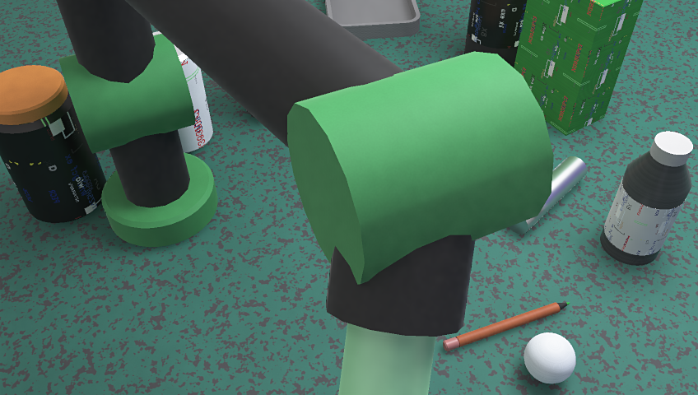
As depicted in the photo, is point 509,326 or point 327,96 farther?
point 509,326

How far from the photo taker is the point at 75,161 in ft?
2.045

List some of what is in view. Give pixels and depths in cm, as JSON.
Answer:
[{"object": "bottle", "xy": [649, 201], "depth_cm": 56.1}, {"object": "pen", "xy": [503, 326], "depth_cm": 56.1}]

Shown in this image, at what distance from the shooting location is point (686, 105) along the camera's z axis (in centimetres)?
78.8

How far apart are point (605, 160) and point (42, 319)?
59.0 cm

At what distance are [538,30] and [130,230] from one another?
0.478 m

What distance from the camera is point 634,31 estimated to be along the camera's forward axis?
0.907 m

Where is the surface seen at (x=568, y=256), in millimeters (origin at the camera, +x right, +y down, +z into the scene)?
(209, 56, 626)

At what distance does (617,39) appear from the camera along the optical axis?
2.249 feet

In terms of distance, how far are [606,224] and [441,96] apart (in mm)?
416

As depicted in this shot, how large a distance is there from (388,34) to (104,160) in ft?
1.341

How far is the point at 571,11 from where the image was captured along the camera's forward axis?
2.203 ft

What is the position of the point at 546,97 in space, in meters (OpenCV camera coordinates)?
(0.226, -0.115, 0.753)

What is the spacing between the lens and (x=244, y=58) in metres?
0.319

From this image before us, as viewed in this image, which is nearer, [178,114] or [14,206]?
[178,114]

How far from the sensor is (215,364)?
549mm

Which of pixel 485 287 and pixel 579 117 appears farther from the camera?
pixel 579 117

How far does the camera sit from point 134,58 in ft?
1.726
